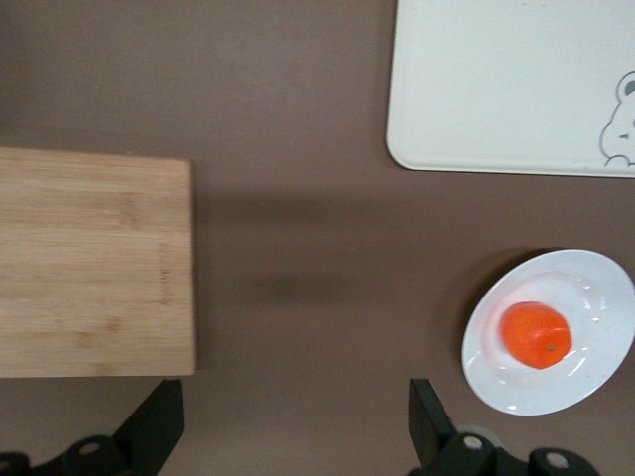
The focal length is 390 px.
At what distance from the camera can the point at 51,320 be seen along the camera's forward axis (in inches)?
15.36

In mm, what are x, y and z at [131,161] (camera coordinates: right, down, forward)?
(-178, -76, 359)

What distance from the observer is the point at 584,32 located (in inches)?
15.59

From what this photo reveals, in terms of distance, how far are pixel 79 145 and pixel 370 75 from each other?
288 mm

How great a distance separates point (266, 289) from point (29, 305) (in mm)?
237

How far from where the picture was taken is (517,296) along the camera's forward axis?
1.521 ft

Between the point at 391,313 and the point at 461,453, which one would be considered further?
the point at 391,313

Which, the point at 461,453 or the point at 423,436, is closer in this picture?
the point at 461,453

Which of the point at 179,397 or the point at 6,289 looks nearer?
the point at 179,397

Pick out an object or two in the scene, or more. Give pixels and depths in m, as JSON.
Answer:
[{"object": "orange", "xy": [537, 335], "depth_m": 0.437}, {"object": "plate", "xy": [595, 382], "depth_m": 0.506}, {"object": "board", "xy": [93, 262], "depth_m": 0.379}]

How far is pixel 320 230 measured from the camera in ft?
1.37

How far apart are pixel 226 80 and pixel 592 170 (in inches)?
16.40

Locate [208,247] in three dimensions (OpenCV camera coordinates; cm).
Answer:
(-11.8, 0.5, 40.4)

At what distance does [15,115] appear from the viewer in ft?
1.14

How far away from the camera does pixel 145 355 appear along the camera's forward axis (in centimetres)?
41.5

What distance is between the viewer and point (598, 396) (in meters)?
0.54

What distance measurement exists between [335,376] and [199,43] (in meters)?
0.39

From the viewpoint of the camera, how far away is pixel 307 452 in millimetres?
496
